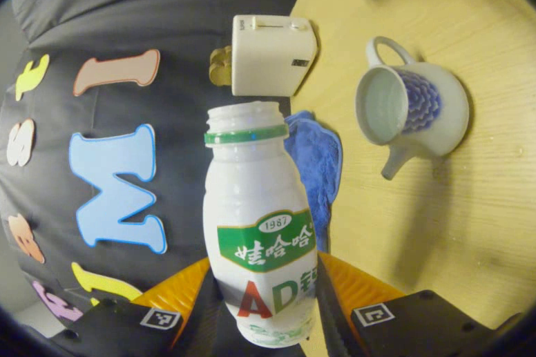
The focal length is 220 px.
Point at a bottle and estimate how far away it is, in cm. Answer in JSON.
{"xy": [257, 218], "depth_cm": 8.3}
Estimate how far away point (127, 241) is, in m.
0.505
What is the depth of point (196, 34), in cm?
58.7
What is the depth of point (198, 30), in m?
0.588
